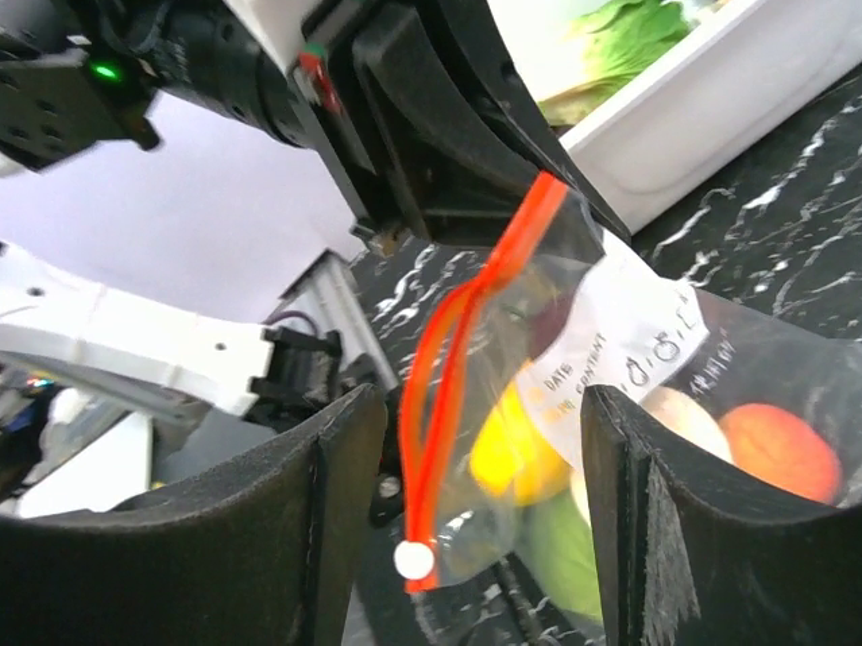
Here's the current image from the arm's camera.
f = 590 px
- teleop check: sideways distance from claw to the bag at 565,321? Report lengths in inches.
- About 1.1 inches right.
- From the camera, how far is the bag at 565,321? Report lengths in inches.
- 8.3 inches, roughly.
